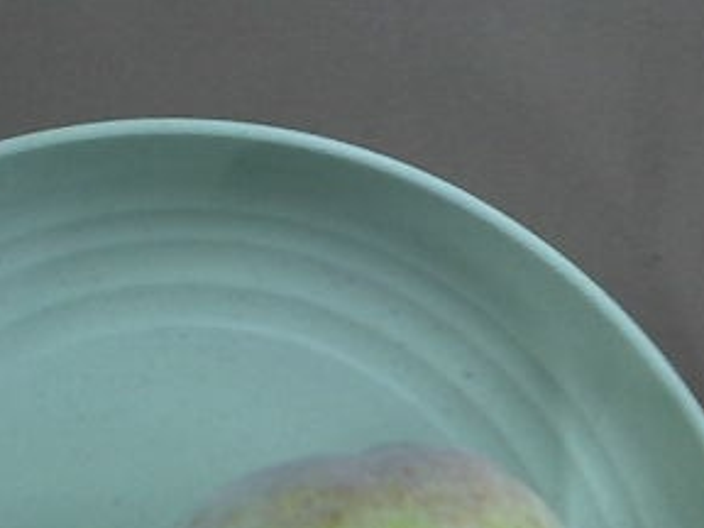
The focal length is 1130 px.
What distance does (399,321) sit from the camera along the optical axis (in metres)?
0.23

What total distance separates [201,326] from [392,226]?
43 mm

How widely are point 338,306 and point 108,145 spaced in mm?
56

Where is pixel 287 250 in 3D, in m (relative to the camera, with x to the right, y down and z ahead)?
(-0.013, -0.003, 0.221)

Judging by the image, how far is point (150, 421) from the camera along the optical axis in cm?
22.8

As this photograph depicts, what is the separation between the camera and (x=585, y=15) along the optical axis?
0.766 ft

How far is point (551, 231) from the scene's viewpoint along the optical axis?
0.24m

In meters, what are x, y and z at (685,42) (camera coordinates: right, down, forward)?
(0.070, -0.047, 0.235)

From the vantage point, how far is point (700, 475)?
0.21 metres

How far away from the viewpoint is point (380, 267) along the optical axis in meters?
0.22

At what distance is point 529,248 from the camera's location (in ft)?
0.67

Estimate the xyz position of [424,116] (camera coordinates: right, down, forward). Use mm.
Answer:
(15, -31, 234)

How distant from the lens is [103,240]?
0.22 metres

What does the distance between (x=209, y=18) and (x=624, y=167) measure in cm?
9.2

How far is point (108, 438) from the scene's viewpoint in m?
0.23

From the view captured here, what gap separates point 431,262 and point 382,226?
1.2 centimetres

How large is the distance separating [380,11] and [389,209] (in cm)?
4.7

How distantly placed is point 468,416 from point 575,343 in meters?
0.03
